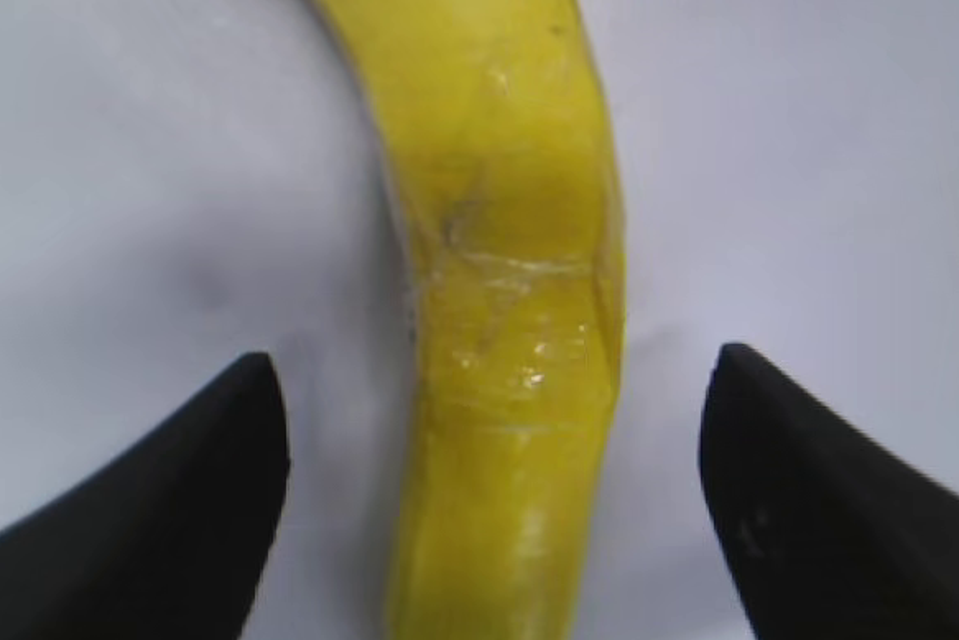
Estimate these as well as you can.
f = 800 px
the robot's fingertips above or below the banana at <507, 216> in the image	Below.
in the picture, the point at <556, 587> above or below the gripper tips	Below.
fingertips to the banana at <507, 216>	0.00m right, 0.03m up and 0.00m forward.
